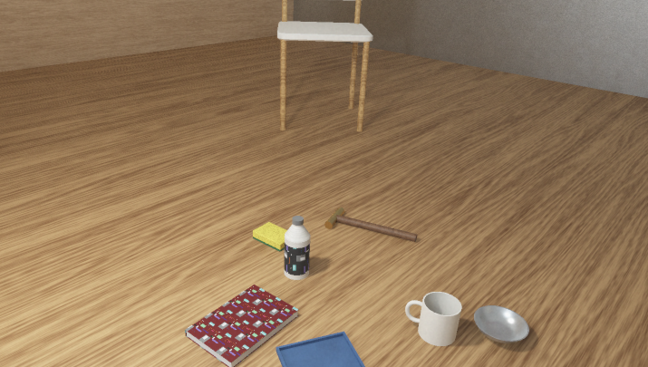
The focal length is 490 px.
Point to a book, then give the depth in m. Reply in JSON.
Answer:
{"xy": [241, 325], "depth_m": 1.123}

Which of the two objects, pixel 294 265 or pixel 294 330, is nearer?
pixel 294 330

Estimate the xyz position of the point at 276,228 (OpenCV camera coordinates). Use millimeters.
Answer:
(-145, 140, 1503)

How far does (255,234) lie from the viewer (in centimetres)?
148.3

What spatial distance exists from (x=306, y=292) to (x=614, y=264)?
0.919 meters

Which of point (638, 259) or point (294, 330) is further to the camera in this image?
point (638, 259)

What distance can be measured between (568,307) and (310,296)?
0.661 meters

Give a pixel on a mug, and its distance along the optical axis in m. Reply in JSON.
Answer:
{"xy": [436, 323], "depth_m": 1.101}

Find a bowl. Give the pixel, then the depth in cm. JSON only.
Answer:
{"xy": [501, 323], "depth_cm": 119.8}

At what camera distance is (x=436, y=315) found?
1.093 m

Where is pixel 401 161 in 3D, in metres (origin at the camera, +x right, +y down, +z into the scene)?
(0.327, -0.092, 2.101)

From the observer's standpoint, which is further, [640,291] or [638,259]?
[638,259]

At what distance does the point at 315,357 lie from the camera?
3.509ft

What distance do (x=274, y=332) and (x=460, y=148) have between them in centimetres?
146.2

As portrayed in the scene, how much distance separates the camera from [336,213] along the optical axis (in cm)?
161.1

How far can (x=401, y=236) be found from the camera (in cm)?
152.6

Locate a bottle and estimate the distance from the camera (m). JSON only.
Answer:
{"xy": [296, 250], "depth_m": 1.280}

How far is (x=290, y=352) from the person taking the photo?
1.080m

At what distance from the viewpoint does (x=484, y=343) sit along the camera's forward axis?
1.139 m

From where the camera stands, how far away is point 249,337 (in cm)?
109.1

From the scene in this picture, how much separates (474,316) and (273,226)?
0.644 m
